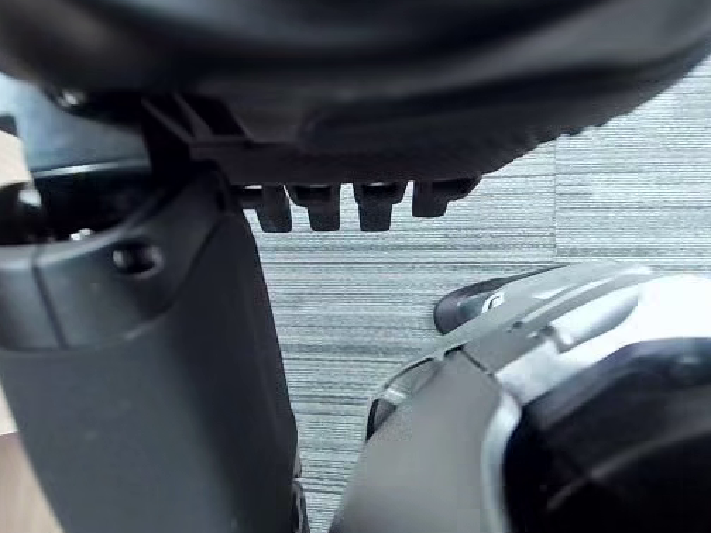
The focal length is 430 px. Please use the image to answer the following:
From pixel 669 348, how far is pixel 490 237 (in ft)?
1.750

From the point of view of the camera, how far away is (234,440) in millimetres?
59

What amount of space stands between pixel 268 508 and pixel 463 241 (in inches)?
21.32

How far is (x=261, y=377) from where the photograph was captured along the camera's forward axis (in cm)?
6.7

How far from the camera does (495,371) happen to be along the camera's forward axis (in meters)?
0.075

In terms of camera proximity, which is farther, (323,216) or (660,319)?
(323,216)

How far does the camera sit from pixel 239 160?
0.065 meters

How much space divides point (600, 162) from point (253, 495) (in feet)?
2.072

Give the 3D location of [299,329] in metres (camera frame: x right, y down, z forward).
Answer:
(-0.078, 0.087, 0.583)

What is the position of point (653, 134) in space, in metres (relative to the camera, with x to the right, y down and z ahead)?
(0.378, -0.167, 0.572)

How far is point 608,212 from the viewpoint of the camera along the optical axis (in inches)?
22.24

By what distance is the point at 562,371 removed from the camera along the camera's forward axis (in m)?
0.068

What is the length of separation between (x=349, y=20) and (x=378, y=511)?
0.084 meters

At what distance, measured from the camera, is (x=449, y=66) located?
0.046 m

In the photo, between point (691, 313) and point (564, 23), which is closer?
point (564, 23)

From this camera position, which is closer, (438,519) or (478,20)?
(478,20)

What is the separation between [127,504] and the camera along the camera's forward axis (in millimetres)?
54

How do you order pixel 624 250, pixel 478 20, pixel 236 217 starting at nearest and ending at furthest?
pixel 478 20
pixel 236 217
pixel 624 250

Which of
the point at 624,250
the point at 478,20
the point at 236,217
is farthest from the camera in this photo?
the point at 624,250

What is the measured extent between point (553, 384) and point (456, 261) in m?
0.521

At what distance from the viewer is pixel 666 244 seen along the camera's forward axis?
21.73 inches

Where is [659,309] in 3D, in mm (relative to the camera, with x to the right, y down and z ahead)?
(49, 7, 72)
